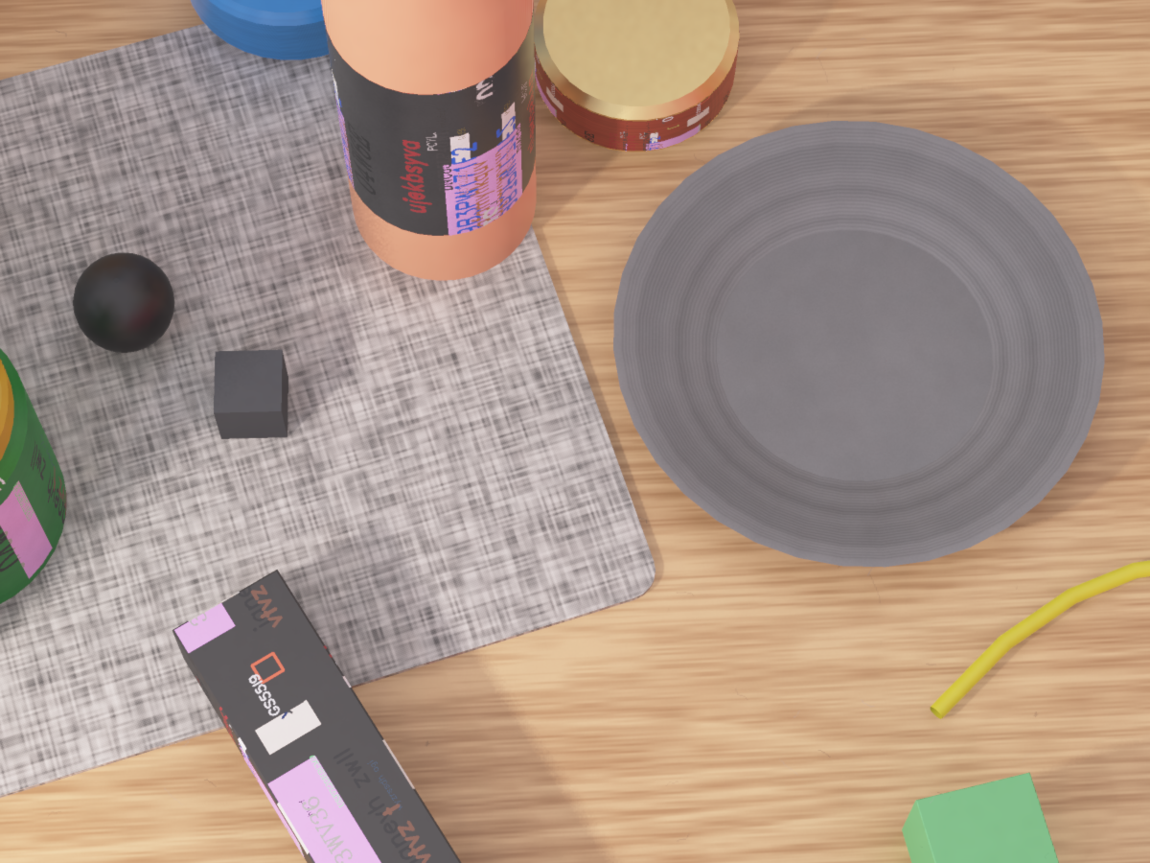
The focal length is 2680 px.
the can @ <635, 68> z distance from camera = 43.0 inches
the plate @ <859, 343> distance from lens = 42.5 inches
3D dist the can @ <635, 68> to the ball @ <124, 302> = 9.0 inches
lens-to-point at <234, 360> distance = 41.2 inches
viewer distance to the block @ <251, 394> = 41.0 inches
distance from camera to the ball @ <124, 302> = 41.1 inches
viewer distance to the point at <893, 547> = 40.5 inches
